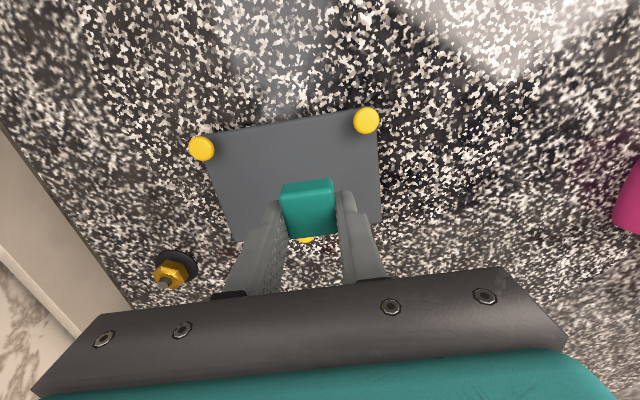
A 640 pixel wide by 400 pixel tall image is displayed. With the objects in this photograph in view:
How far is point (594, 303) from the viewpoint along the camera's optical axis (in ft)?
1.532

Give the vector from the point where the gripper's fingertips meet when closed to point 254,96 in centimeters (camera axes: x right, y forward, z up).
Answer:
(-7.6, 15.1, 13.4)

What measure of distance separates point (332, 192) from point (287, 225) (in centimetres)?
3.2

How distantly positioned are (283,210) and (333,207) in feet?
0.089

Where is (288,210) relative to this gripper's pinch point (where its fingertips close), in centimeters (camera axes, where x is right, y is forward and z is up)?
(-1.2, -2.0, 0.0)

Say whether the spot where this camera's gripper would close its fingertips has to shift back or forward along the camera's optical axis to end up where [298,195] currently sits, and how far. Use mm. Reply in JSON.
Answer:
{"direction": "back", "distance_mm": 24}

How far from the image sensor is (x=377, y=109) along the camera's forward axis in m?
0.310

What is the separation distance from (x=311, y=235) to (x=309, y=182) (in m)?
0.030

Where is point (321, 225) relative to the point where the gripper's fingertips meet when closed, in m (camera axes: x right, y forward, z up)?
(0.006, -0.016, -0.008)

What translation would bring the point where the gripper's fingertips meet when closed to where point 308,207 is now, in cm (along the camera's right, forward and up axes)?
(-0.1, -2.1, 0.2)

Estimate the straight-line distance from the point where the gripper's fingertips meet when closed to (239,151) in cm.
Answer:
18.8

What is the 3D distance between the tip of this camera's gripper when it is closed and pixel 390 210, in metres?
0.250

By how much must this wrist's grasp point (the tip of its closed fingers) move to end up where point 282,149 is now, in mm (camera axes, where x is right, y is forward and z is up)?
(-41, 148, 68)

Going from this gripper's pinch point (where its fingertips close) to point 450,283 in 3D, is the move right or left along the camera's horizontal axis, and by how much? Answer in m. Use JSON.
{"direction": "right", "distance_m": 0.036}

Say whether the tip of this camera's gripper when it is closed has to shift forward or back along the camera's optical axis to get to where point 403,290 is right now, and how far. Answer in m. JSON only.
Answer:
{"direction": "back", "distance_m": 0.093}

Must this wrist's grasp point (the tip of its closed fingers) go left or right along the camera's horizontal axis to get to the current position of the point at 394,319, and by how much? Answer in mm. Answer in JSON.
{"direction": "right", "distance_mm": 21}

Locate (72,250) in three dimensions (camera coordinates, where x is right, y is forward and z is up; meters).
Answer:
(-0.469, 0.464, -0.096)

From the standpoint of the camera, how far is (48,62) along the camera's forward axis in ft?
0.939

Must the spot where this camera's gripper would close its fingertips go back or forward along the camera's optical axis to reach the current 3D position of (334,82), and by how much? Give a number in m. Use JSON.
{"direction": "forward", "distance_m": 0.144}

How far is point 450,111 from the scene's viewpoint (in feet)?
1.021
